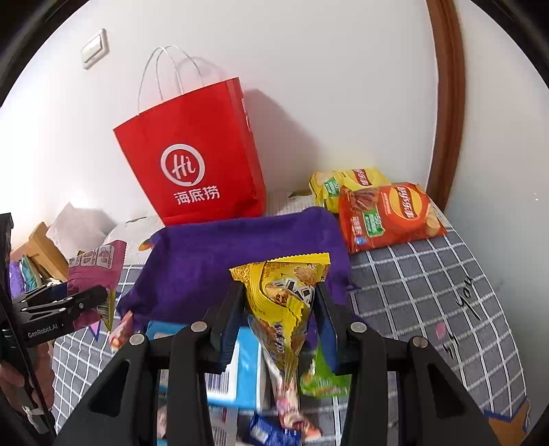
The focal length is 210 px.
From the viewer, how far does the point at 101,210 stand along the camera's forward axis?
50.3 cm

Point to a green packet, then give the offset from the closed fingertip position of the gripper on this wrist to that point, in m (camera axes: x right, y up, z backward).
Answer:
[319,377], offset (0.035, -0.093, -0.025)

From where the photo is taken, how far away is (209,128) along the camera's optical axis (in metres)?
0.28

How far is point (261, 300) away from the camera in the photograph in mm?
98

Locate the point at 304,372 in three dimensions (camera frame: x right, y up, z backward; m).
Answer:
(0.027, -0.146, -0.187)

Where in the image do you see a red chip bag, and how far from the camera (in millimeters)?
(388, 216), 306 millimeters

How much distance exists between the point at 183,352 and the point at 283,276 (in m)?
0.06

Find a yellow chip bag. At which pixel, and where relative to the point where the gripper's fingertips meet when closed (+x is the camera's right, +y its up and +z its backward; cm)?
(347, 182), offset (12.9, 13.4, -25.1)

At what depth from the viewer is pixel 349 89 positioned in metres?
0.34

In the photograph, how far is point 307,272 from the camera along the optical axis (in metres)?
0.11

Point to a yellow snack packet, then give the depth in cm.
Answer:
[285, 295], 9.5 cm

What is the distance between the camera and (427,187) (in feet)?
1.63

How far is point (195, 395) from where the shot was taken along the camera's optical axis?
4.1 cm

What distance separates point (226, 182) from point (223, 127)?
0.10m

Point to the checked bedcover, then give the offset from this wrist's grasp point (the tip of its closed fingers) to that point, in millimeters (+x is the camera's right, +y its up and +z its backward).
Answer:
(429,274), offset (233, -28, -134)

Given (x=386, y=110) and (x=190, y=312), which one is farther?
(x=386, y=110)

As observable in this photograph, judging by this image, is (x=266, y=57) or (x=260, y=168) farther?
(x=260, y=168)

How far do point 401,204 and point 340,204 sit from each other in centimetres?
10.8

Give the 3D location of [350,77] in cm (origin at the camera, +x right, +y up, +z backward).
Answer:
(14.5, 31.6, -32.2)

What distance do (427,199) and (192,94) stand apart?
16.28 inches

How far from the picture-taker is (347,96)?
1.156ft

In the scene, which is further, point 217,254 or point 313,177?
point 313,177
